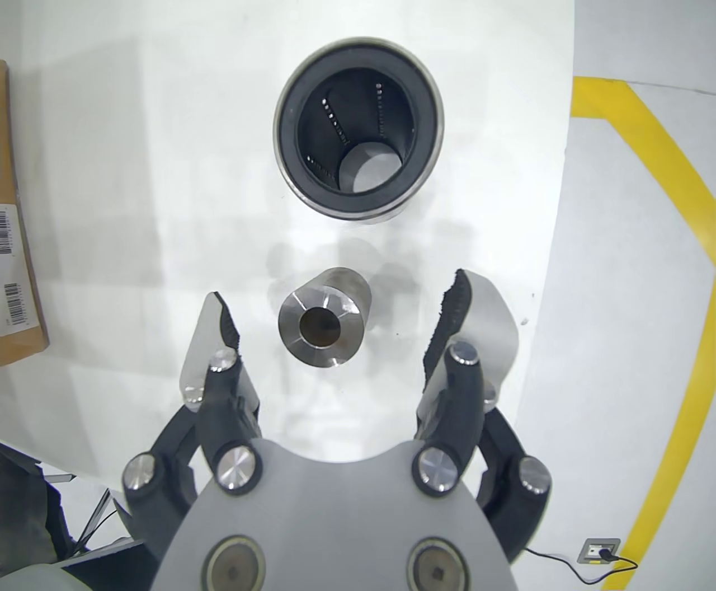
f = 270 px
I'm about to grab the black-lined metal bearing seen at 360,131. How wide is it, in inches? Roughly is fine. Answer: Approx. 2 inches
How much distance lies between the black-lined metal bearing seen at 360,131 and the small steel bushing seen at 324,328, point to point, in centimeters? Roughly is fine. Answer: Approx. 9 centimeters
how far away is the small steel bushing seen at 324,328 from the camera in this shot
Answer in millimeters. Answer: Approx. 112 millimeters
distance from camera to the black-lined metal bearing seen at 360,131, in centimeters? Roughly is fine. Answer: Approx. 12 centimeters
